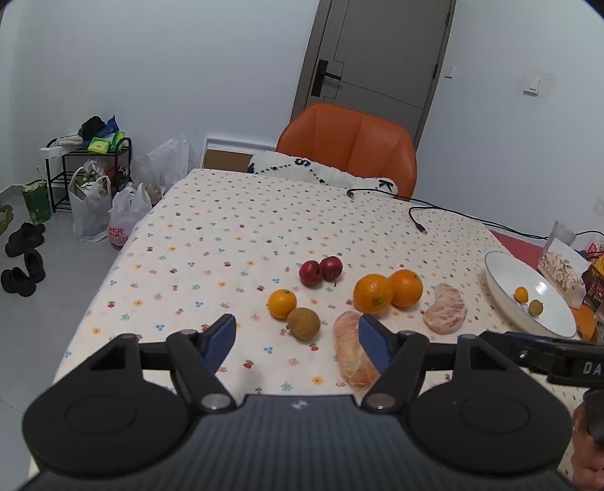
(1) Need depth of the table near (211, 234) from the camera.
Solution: 32.4cm
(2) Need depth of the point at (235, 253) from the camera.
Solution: 30.3cm
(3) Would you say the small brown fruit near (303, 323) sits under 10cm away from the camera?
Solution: no
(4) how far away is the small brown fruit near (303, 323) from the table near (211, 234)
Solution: 17.0cm
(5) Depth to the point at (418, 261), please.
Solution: 38.2cm
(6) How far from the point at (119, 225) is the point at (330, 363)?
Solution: 141.4cm
